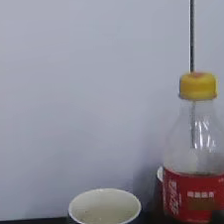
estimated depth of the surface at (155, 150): 637 millimetres
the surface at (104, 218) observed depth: 546 millimetres
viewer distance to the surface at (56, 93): 611 millimetres
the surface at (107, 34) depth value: 591 millimetres
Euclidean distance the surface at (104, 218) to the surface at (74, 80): 174 millimetres
